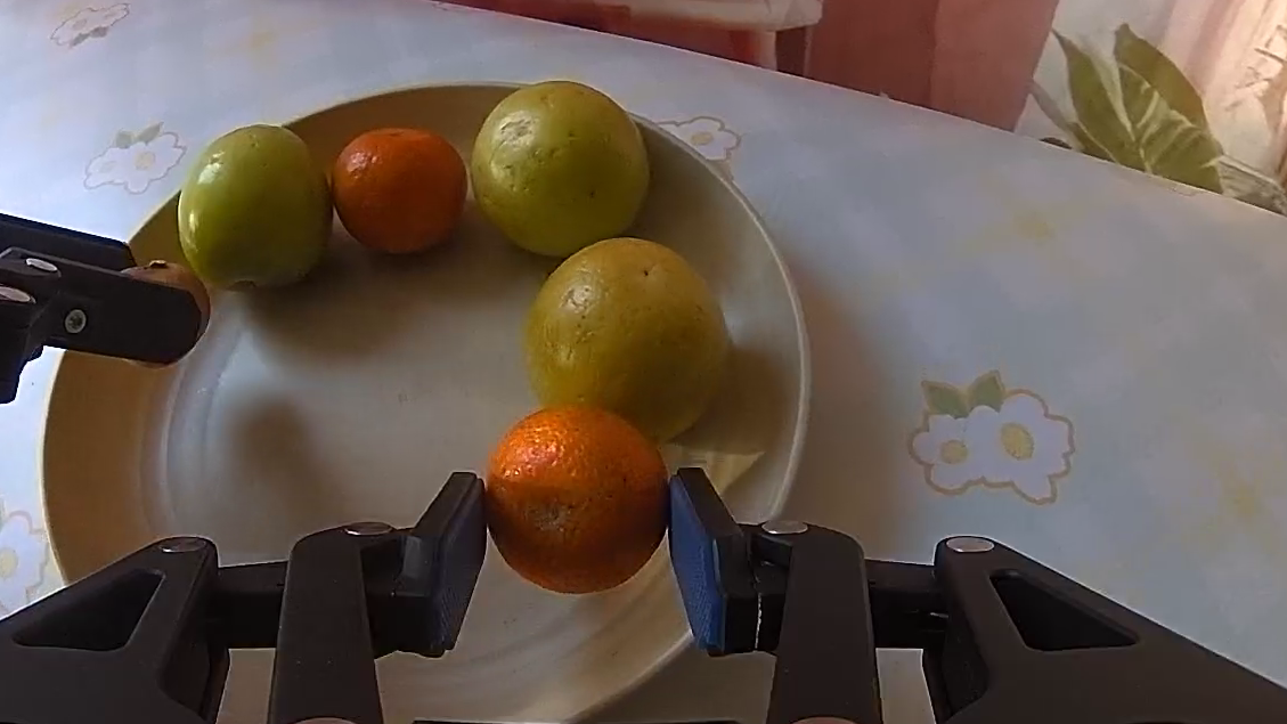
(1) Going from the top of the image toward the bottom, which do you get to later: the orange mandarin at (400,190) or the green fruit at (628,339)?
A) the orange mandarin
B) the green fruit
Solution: B) the green fruit
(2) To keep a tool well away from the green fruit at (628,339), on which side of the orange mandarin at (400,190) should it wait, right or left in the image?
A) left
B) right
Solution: A) left
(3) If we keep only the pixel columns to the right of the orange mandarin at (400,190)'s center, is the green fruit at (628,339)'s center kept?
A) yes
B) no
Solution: A) yes
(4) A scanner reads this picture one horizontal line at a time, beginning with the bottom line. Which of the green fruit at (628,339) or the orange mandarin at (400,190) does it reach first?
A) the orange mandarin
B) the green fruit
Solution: B) the green fruit
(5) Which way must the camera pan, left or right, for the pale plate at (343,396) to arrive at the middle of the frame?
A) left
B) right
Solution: A) left
